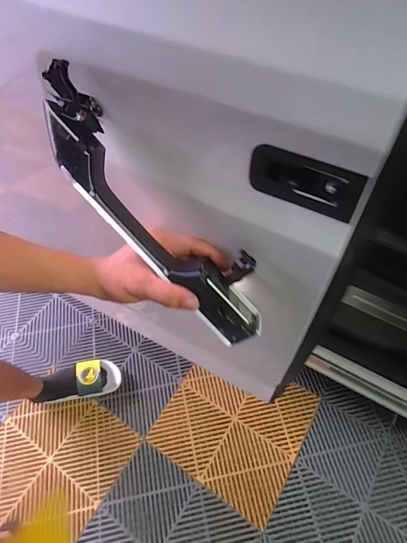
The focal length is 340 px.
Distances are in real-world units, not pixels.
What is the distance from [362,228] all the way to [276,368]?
416 mm

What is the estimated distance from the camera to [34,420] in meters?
1.090

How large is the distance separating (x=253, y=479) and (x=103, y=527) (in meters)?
0.421

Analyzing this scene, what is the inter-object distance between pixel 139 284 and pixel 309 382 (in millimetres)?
936

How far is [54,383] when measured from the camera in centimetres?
107.6

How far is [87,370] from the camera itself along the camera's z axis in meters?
1.082

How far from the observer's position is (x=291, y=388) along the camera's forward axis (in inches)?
43.95

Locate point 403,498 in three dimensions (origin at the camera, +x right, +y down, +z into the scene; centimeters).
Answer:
(53.3, 60.3, 95.7)

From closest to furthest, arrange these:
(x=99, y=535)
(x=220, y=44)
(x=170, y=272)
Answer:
(x=170, y=272)
(x=220, y=44)
(x=99, y=535)

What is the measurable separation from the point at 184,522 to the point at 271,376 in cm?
52.2

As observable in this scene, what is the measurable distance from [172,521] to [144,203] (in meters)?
0.933

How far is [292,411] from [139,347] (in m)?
0.534

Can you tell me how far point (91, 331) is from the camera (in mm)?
1237

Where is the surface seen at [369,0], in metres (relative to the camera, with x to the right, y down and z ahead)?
(0.203, -0.330, 0.414)

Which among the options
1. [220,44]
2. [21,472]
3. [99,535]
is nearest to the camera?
[220,44]

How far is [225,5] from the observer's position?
456 millimetres

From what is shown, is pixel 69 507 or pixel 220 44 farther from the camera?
pixel 69 507

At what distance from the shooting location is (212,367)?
0.839 meters

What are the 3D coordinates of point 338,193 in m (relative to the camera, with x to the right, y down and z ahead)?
(0.102, -0.060, 0.263)

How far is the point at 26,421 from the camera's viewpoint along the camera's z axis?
3.568 ft

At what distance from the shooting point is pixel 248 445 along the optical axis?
1038 millimetres

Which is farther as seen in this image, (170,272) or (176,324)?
(176,324)

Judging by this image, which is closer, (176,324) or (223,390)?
(176,324)
